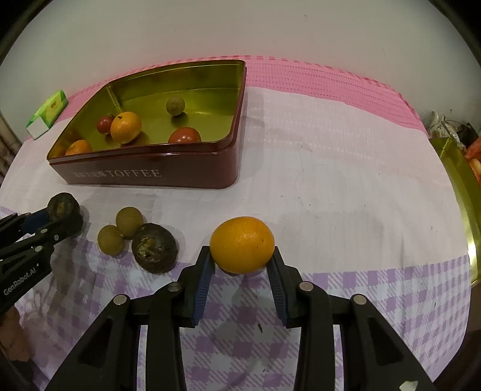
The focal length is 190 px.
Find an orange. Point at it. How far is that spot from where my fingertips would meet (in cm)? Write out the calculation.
Where the fingertips would meet: at (240, 255), depth ≈ 12.9 cm
Orange: at (243, 242), depth ≈ 9.7 cm
Ahead = object depth − fingertip depth = 9.7 − 12.9 = -3.2 cm
Right of the fingertips ≈ 0.1 cm
Down from the fingertips ≈ -1.6 cm
Total distance = √(ahead² + right² + down²) = √((-3.2)² + 0.1² + (-1.6)²) = 3.6 cm
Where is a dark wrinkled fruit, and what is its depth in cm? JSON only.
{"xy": [154, 246], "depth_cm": 11.3}
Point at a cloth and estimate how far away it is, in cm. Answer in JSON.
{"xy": [348, 182], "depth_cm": 15.8}
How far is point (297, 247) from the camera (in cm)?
13.2
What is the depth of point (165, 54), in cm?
29.8
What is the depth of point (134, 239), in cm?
11.7
